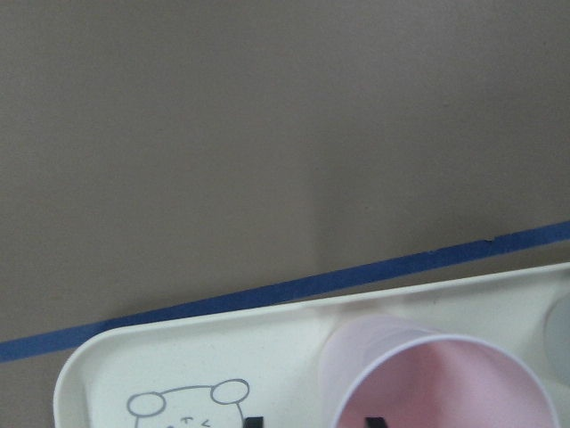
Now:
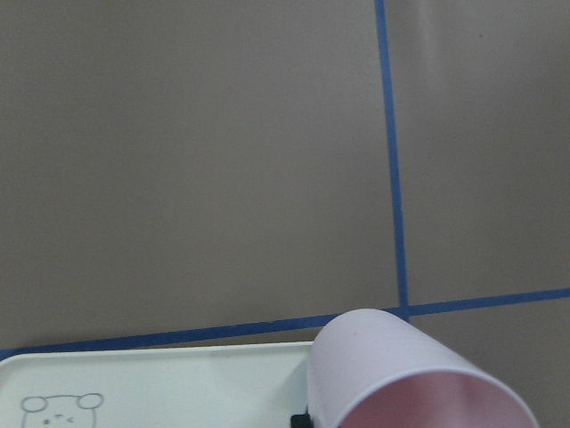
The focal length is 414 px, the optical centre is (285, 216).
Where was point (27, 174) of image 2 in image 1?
[71, 45]
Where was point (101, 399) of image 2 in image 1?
[246, 386]
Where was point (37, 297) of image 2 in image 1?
[122, 238]
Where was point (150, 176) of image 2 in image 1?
[262, 22]
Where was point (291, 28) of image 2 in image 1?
out of view
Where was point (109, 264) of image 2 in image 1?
[222, 173]
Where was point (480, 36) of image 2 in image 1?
out of view
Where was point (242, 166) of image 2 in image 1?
out of view
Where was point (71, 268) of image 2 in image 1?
[165, 187]
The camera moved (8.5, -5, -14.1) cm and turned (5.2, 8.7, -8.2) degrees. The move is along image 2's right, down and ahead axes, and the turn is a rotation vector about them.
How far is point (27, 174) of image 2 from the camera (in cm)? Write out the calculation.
In image 1: (71, 45)
Lens distortion: small
With the camera's turn undone = (71, 45) rotated by (-5.2, -8.7, 8.2) degrees = (21, 40)
Disparity in y = 40 − 174 = -134 px
Pixels from centre = 40 − 216 = -176 px
Depth = (focal length × move down − pixels from centre × move ahead) ÷ disparity = (414 × (-5) − (-176) × (-14.1)) ÷ (-134) = (-2070 − 2481.6) ÷ (-134) = -4551.6 ÷ (-134) = 34.0 cm
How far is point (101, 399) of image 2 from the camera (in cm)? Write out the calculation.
In image 1: (246, 386)
Lens distortion: small
With the camera's turn undone = (246, 386) rotated by (-5.2, -8.7, 8.2) degrees = (149, 425)
Disparity in x = 149 − 101 = 48 px
Pixels from centre = 149 − 285 = -136 px
Depth = (focal length × move right − pixels from centre × move ahead) ÷ disparity = (414 × 8.5 − (-136) × (-14.1)) ÷ 48 = (3519 − 1917.6) ÷ 48 = 1601.4 ÷ 48 = 33.4 cm
